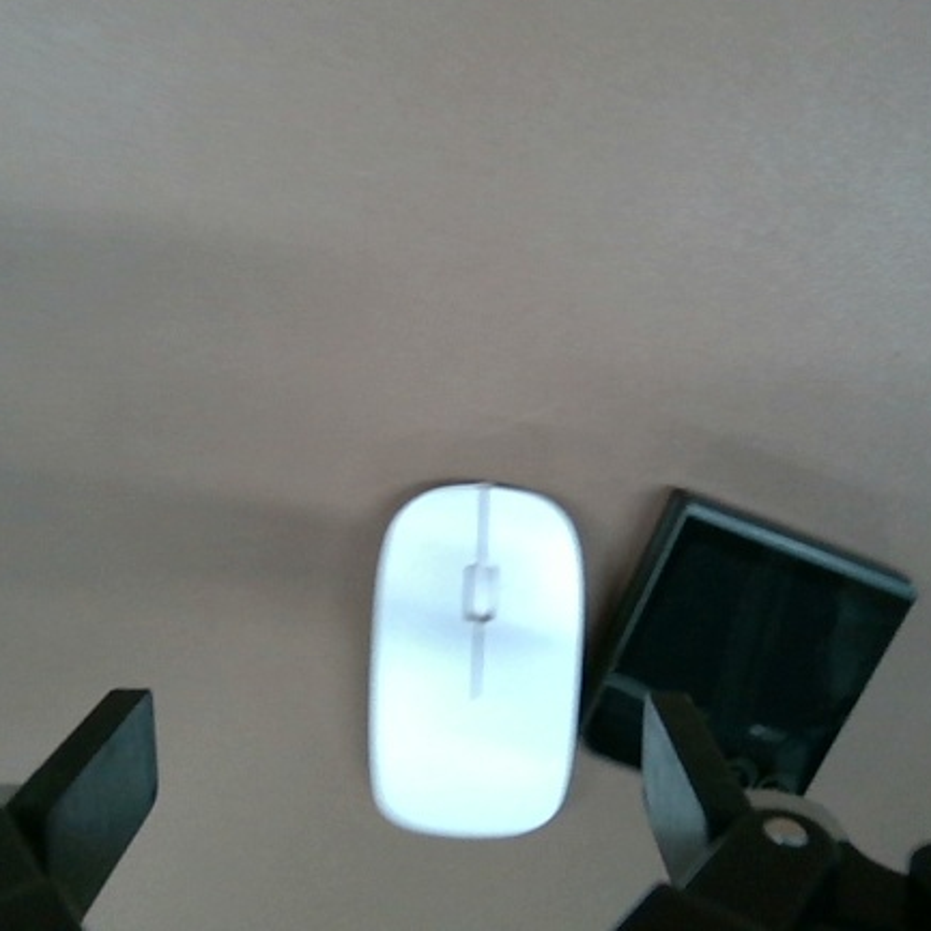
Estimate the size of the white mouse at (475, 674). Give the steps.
Real size ~ 10.3 cm
Endpoints: (466, 835), (486, 485)
Size in pixels = sqrt((486 - 466)**2 + (835 - 485)**2) = 351 px
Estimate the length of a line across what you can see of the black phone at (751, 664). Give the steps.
Real size ~ 7.5 cm
Endpoints: (622, 602), (848, 711)
Size in pixels = sqrt((848 - 622)**2 + (711 - 602)**2) = 251 px
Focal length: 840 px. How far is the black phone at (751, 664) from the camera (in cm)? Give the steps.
Depth = focal length * real size / size in pixels = 840 * 7.5 / 251 = 25.1 cm
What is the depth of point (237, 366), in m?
0.23
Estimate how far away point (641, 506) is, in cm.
24.0
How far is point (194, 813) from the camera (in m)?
0.26
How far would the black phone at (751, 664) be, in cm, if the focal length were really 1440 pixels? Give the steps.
Depth = focal length * real size / size in pixels = 1440 * 7.5 / 251 = 43.0 cm
